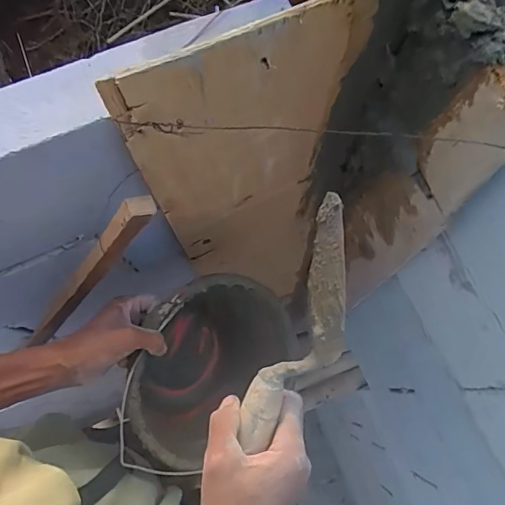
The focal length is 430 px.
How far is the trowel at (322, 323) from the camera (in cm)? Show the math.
Opposite edges: (343, 203), (244, 453)
Real span ≈ 21.1 cm
Span in the image = √((343 − 244)² + (453 − 203)²) = 269 px
Distance from the camera = focal length × real span ÷ span in the image = 430 × 21.1 ÷ 269 = 33.7 cm
